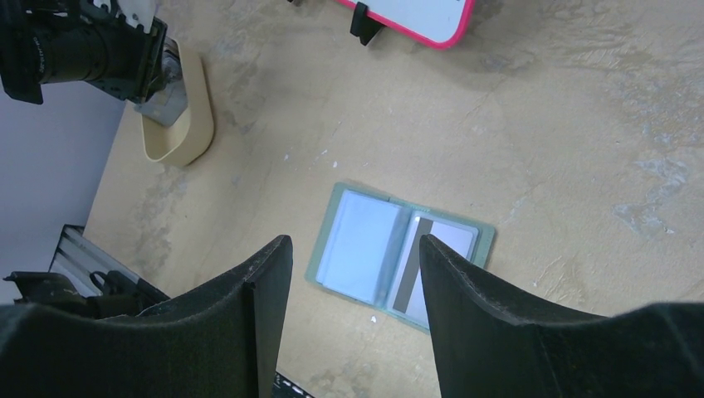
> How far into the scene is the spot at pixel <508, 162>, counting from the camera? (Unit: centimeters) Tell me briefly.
30.4 centimetres, roughly.
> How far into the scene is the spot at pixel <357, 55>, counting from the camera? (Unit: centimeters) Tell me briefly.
40.1 centimetres, roughly.
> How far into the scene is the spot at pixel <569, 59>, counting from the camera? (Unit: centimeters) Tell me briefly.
29.4 centimetres, roughly.
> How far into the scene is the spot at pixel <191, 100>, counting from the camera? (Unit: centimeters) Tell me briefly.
47.2 centimetres, roughly.
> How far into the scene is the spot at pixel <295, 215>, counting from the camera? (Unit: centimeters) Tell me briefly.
40.5 centimetres, roughly.
